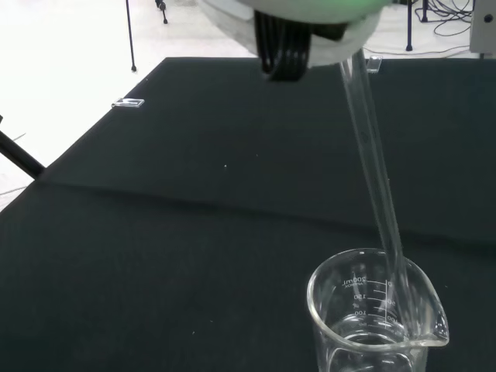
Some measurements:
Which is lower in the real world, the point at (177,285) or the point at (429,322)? the point at (177,285)
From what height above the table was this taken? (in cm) 31.5 cm
